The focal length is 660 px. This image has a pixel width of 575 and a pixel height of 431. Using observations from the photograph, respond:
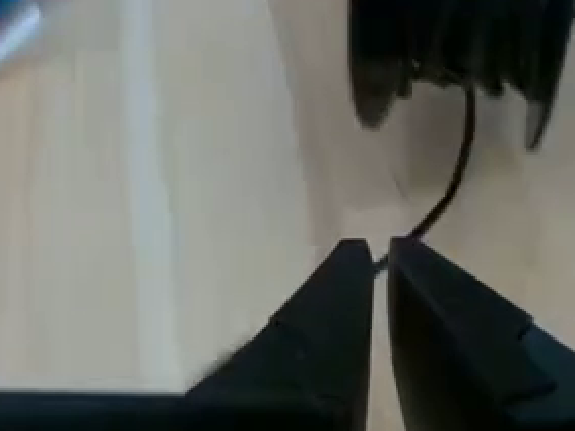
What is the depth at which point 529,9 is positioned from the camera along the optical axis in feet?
0.390

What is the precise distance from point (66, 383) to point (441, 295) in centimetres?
11.5

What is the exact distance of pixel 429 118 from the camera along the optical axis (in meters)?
0.164

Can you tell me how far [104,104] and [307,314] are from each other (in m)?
0.137

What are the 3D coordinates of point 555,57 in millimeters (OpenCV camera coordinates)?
(52, -30, 123)

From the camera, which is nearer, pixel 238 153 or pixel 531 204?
pixel 531 204

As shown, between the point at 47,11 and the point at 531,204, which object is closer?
the point at 531,204

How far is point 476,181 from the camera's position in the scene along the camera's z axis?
6.09 inches

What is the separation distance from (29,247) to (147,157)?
4.0cm

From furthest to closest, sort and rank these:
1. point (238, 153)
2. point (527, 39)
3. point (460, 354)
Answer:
point (238, 153), point (527, 39), point (460, 354)

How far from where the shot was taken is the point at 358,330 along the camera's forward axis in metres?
0.073

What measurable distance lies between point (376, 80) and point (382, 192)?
34 millimetres

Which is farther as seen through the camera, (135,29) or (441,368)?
(135,29)

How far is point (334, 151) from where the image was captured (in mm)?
168

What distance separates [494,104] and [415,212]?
34 millimetres

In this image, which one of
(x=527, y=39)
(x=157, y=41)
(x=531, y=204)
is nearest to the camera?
(x=527, y=39)

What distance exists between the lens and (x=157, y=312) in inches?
6.49

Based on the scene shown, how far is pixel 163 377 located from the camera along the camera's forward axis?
0.159 meters

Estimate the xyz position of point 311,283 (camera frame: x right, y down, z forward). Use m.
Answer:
(0.003, 0.009, 0.087)

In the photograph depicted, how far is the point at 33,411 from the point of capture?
0.120 ft

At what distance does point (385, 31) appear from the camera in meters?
0.126

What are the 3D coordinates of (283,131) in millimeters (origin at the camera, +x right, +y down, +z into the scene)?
(-1, -23, 174)
